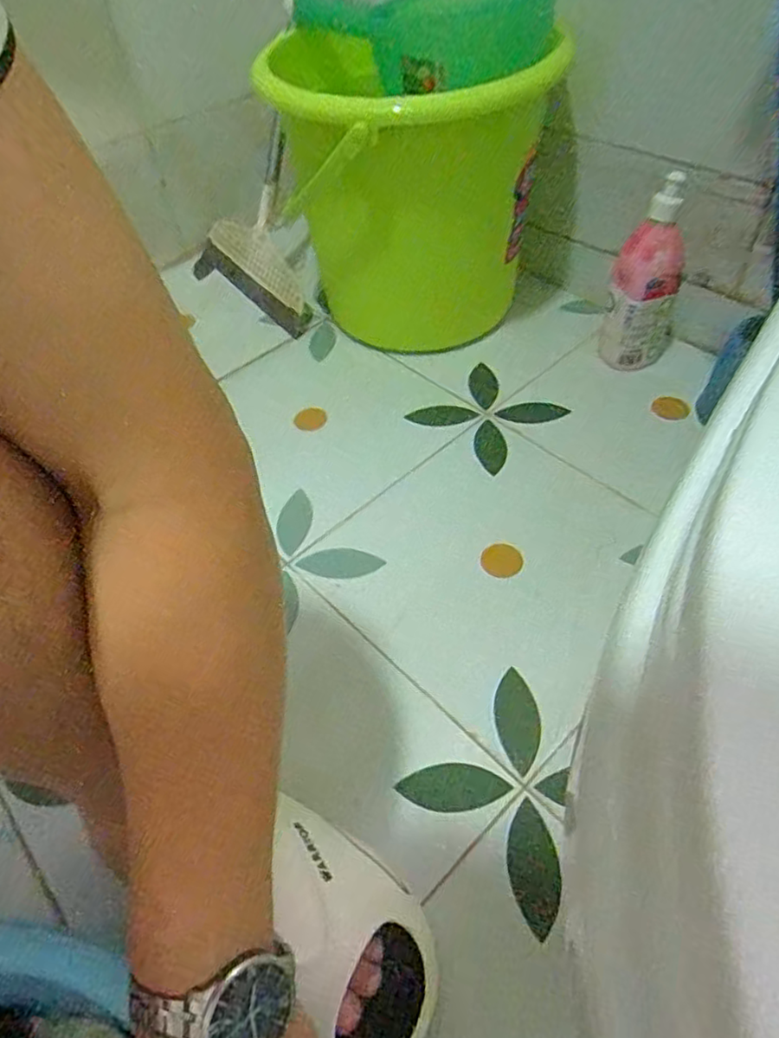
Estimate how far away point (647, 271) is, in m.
0.69
